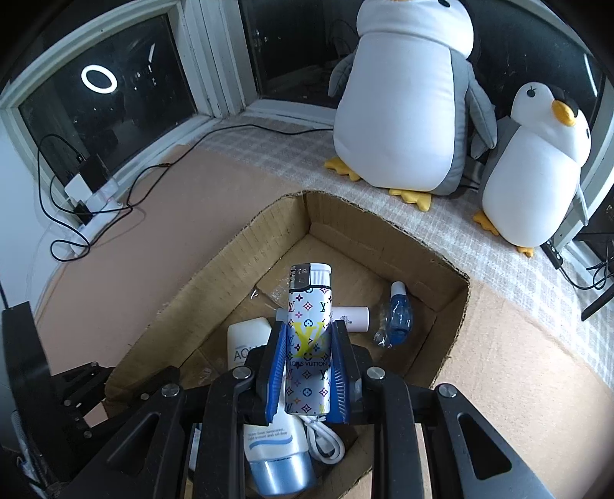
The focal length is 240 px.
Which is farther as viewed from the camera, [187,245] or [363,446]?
[187,245]

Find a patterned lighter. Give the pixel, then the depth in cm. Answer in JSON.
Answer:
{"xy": [309, 338], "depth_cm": 11.0}

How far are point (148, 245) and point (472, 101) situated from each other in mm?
433

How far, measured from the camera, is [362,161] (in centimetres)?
25.8

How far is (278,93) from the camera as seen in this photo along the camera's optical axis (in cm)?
42.3

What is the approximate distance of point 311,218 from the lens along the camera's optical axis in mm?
235

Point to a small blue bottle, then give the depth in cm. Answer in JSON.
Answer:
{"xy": [399, 319], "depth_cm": 16.4}

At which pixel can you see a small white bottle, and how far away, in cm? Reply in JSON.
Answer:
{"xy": [355, 319], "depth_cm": 17.2}

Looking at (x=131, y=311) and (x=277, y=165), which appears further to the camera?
(x=277, y=165)

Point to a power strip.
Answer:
[97, 224]

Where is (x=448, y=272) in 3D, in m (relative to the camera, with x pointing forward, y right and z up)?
(0.152, 0.102, -0.004)

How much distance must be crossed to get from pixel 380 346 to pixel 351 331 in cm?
3.1

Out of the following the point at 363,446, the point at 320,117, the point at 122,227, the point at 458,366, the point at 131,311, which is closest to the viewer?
the point at 363,446

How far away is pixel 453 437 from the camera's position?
43 mm

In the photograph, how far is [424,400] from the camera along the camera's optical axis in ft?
0.216

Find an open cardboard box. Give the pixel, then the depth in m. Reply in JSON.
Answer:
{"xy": [453, 307], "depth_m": 0.154}

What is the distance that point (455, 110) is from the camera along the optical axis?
0.168 meters

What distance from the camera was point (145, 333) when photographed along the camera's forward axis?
5.55 inches

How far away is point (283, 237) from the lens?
222mm

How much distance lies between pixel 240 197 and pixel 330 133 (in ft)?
0.682

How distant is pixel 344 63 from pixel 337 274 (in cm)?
26.6

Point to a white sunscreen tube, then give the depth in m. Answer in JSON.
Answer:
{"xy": [246, 338], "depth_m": 0.177}

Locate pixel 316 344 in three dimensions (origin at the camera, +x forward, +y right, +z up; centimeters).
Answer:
(11.0, 0.4, -3.7)
